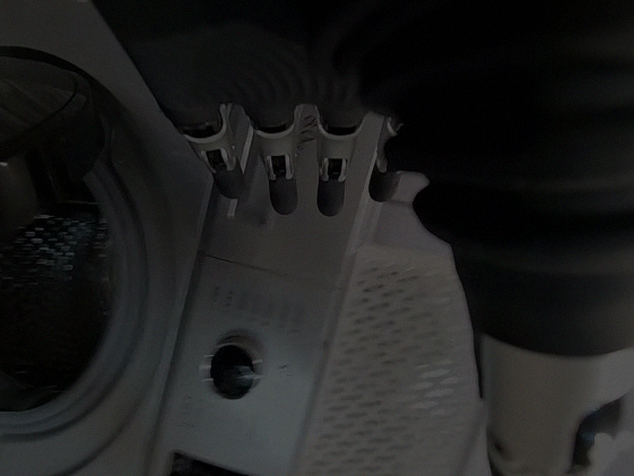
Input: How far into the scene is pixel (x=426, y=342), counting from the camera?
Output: 11.7 inches.
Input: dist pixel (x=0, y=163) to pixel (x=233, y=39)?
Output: 8.3 inches.
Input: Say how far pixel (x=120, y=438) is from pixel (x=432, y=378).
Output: 11.7 inches.
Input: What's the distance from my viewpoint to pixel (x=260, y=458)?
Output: 12.1 inches.
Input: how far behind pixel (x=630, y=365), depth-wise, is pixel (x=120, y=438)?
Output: 10.6 inches.
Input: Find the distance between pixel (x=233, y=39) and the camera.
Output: 2.6 inches.
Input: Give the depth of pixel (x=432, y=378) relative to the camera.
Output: 11.8 inches.
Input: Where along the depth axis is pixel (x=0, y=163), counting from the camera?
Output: 7.9 inches.
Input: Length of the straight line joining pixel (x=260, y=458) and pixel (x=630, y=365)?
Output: 12.7 inches.
